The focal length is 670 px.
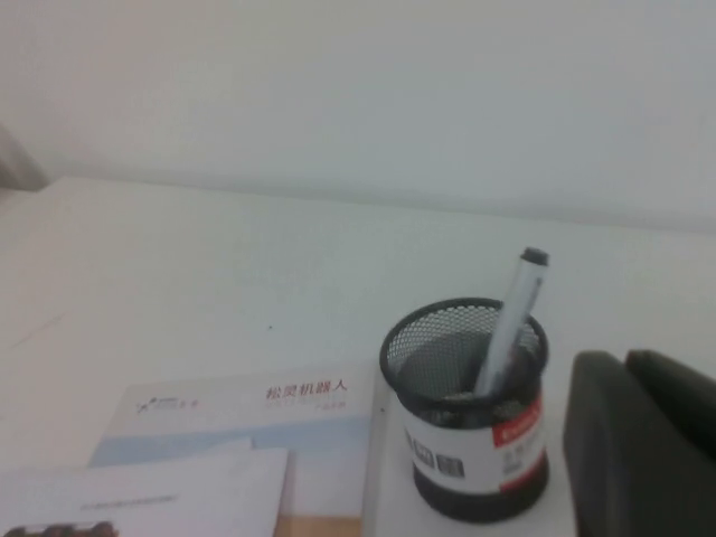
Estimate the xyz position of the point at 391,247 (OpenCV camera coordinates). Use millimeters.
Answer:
(44, -30, 707)

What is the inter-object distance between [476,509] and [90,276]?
548 mm

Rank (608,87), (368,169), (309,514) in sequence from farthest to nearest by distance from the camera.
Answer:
(368,169) → (608,87) → (309,514)

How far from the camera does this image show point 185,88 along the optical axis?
77.6 centimetres

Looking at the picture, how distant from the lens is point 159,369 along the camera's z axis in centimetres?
60.1

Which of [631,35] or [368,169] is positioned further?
[368,169]

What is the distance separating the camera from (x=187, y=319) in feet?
2.177

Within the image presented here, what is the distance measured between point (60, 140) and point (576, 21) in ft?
2.275

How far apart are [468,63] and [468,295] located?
0.210m

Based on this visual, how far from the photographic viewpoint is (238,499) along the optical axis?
0.460 metres

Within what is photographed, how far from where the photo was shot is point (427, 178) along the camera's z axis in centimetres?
72.2

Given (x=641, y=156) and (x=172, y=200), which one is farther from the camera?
(x=172, y=200)

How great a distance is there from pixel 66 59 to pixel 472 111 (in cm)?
50.3

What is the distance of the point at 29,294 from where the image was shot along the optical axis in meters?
0.768

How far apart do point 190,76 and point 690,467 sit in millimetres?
767

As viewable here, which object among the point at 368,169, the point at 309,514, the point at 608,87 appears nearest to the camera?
the point at 309,514

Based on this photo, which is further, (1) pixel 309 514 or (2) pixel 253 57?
(2) pixel 253 57

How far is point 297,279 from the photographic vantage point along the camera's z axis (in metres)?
0.690

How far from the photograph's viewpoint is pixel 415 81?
0.647m

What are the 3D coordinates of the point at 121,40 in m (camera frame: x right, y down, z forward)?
(-0.256, -0.265, 0.767)

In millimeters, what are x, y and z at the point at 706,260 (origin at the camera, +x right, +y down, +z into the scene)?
(301, -14, 574)

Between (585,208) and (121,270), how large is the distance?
506 millimetres

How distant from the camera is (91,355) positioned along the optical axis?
2.104ft
